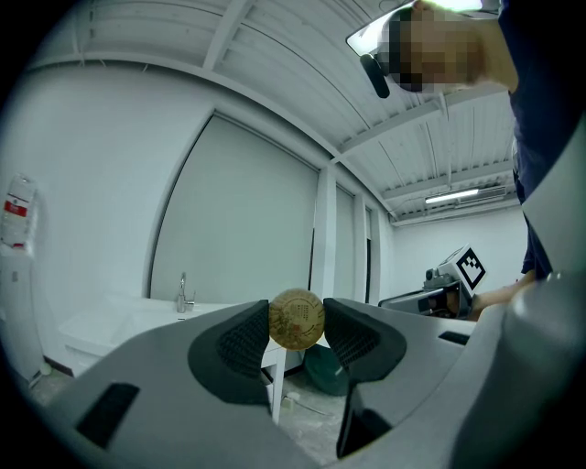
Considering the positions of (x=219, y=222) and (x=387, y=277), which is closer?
(x=219, y=222)

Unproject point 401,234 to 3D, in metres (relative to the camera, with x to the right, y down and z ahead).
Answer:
(3.334, -0.004, 3.677)

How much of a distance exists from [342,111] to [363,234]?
193.5 centimetres

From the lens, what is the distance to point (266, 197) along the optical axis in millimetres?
1374

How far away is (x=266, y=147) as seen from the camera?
1442mm

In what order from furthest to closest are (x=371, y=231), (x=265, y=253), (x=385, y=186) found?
(x=371, y=231) > (x=385, y=186) > (x=265, y=253)

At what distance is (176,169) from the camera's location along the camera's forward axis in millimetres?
772

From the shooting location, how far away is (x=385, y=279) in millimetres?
2910

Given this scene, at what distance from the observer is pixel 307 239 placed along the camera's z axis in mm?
1675

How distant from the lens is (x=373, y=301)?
2.58 m

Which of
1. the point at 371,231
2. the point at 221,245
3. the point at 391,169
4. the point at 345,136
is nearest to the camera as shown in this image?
the point at 221,245

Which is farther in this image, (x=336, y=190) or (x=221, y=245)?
(x=336, y=190)

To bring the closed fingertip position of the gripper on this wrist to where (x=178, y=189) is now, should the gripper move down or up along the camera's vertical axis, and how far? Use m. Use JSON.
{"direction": "up", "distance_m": 0.401}

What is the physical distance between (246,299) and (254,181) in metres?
1.11

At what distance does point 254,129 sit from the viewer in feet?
4.32

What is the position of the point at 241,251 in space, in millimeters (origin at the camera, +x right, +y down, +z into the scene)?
(-457, 149, 1140)

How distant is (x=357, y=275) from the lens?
7.287 feet

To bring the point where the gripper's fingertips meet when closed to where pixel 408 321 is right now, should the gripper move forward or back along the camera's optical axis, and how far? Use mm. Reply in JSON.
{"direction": "back", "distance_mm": 61}

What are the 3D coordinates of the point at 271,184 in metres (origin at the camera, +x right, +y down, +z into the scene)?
(-0.247, -0.536, 1.432)

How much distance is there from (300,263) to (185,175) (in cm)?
141.6

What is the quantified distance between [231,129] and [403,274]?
499.7 cm

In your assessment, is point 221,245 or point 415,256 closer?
point 221,245

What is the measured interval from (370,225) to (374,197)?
0.69 m

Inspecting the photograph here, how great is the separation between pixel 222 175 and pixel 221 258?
0.73 meters

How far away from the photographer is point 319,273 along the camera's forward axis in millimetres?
1595

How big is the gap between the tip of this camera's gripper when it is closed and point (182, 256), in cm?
110.0

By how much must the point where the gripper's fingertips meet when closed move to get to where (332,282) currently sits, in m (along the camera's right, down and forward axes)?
(0.466, 0.545, 1.508)
